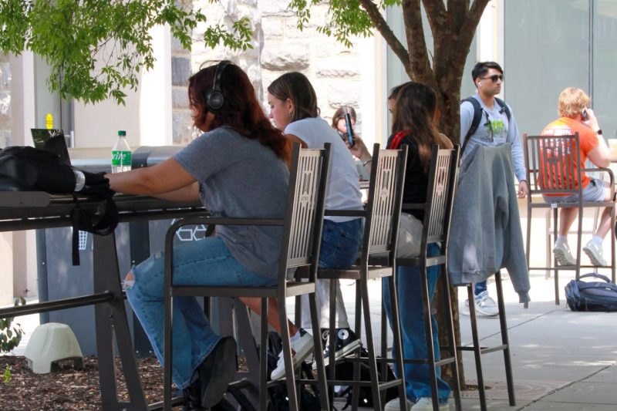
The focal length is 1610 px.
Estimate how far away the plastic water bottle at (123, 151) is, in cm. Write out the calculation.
Edges: (121, 130), (121, 172)
True size ~ 21.9 cm
Size in the image = 172 - 130 = 42 px
Distance = focal length * true size / size in the image = 1610 * 21.9 / 42 = 839.5 cm
